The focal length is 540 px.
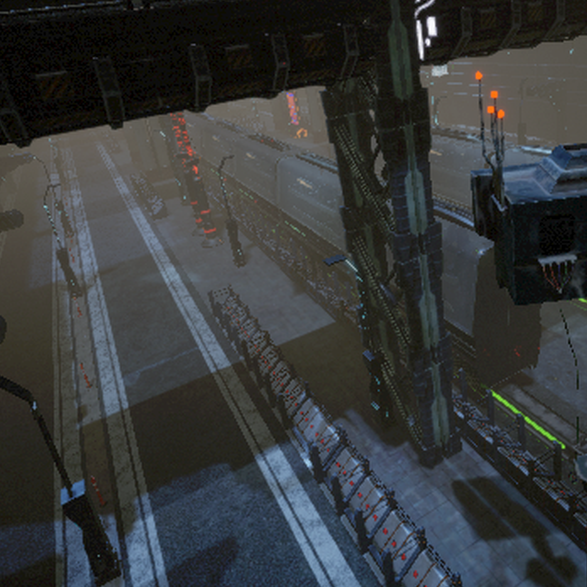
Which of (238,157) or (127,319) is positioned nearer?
(127,319)

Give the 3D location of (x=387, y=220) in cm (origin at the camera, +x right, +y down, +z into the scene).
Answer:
(216, -170, 1206)

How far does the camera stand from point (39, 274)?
3338 cm

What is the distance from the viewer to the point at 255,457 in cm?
1658

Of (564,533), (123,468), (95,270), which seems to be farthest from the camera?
(95,270)

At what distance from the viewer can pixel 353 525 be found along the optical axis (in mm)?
13599

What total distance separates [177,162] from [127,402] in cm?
2238

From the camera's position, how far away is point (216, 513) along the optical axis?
15219 millimetres

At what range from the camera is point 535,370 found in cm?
1842

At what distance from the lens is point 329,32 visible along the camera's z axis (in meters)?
8.94

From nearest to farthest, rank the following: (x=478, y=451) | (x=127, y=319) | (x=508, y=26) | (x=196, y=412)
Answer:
(x=508, y=26)
(x=478, y=451)
(x=196, y=412)
(x=127, y=319)

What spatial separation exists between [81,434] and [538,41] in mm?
17889

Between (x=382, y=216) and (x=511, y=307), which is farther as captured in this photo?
(x=511, y=307)

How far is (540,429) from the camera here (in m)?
15.8

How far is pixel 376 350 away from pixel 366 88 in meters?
7.46

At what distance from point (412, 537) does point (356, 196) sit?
7.89 meters

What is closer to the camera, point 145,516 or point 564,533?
point 564,533

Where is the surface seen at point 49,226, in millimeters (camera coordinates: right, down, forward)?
(-16874, -5113, 41682)

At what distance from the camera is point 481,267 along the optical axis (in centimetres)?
1465

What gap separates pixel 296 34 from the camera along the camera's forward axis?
9.36 m

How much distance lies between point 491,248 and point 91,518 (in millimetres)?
11533

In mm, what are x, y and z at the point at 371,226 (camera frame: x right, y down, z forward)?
(2132, -1814, 14198)

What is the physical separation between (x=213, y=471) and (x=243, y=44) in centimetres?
1199
